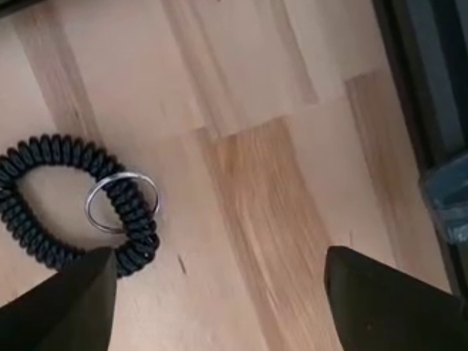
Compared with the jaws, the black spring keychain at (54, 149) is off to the left.
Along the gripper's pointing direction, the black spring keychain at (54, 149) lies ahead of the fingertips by 4.7 cm.
